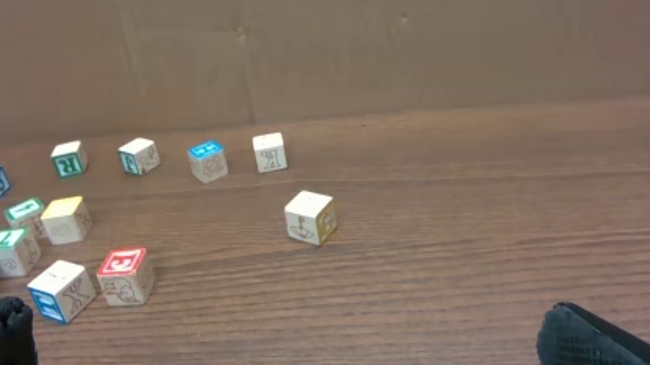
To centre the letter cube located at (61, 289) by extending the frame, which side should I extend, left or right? Left
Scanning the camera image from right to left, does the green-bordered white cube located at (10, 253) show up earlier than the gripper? No
